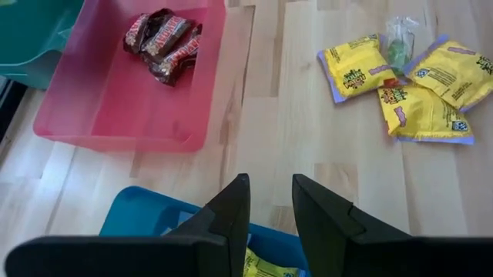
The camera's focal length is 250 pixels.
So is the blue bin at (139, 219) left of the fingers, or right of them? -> Left
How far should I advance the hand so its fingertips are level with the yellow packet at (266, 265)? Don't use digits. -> Seven centimetres
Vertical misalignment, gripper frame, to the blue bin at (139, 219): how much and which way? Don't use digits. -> Down ten centimetres
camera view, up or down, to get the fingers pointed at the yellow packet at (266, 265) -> Down
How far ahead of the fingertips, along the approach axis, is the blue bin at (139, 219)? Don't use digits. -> Eleven centimetres
